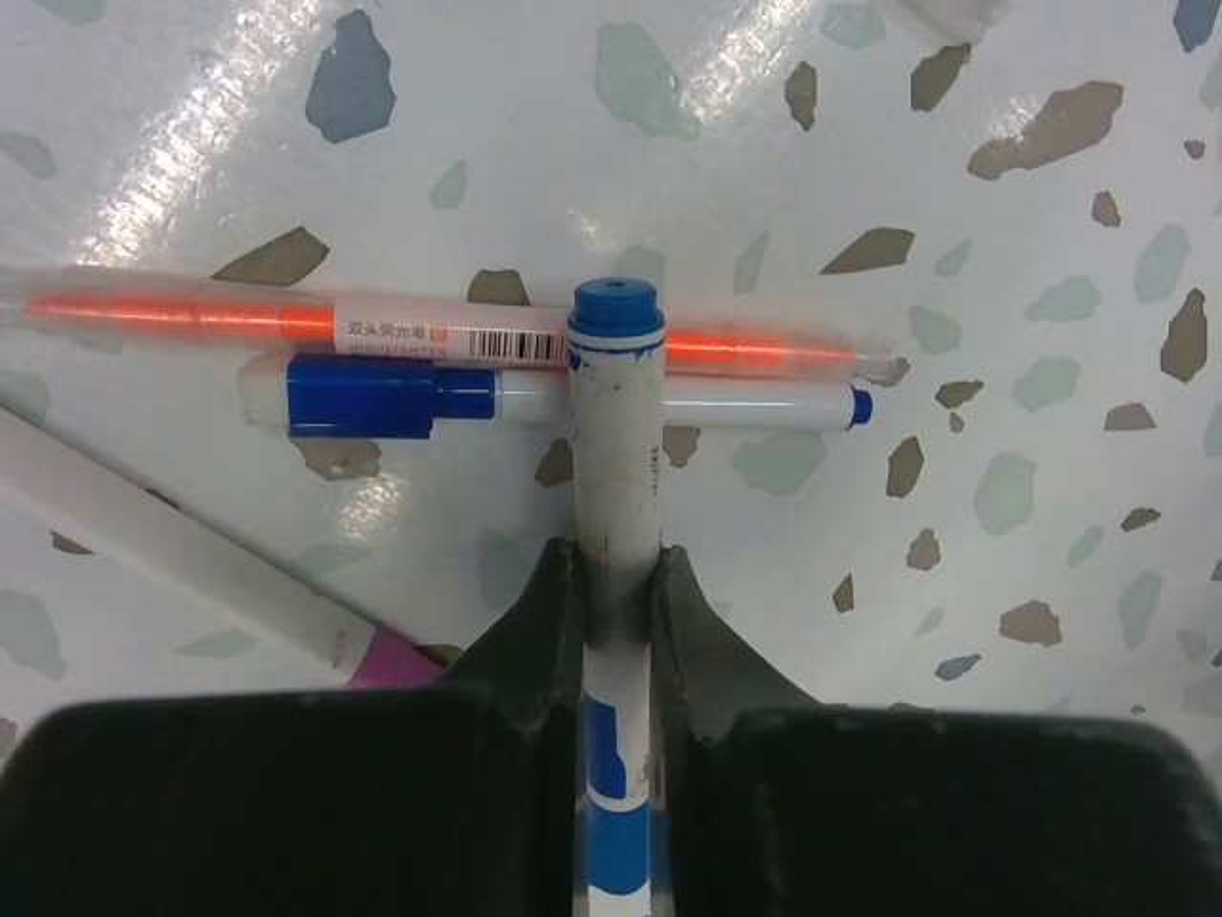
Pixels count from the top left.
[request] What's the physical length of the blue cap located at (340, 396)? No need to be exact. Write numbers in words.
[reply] Three centimetres
